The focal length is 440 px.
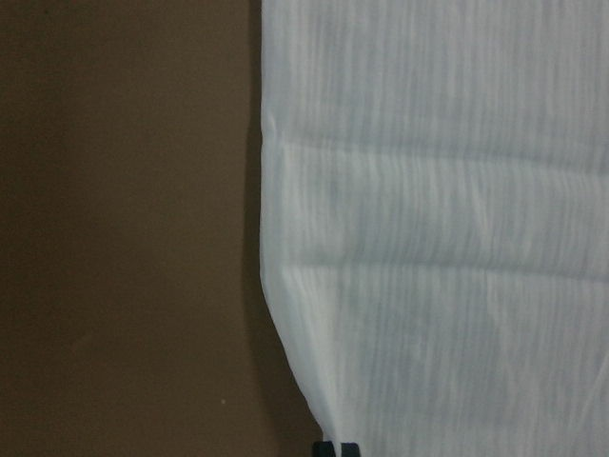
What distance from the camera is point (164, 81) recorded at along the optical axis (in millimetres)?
154

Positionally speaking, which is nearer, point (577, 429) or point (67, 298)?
point (67, 298)

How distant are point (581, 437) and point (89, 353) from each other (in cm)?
19.0

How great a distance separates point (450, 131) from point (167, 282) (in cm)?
11.7

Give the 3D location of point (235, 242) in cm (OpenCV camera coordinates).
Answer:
(-2.5, 0.4, 15.9)

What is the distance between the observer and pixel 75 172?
0.498 feet

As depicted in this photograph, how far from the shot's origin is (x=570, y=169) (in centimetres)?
17.2

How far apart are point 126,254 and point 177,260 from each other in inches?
0.69

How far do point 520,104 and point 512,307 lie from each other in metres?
0.078

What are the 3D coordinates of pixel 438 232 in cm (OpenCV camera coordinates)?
(5.0, 0.1, 16.6)

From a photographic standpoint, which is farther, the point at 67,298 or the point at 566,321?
the point at 566,321

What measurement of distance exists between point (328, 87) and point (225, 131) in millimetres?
41

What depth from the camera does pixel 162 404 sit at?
0.516ft

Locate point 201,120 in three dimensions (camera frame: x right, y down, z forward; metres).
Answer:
(-0.037, -0.039, 0.156)

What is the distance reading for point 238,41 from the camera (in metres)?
0.157

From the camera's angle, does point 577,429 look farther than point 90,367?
Yes

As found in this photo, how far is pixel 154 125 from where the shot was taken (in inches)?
6.08

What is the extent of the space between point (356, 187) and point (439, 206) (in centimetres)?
3.2

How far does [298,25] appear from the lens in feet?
0.520

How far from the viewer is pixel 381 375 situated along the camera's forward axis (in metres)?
0.165

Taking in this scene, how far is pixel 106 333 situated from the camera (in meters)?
0.154
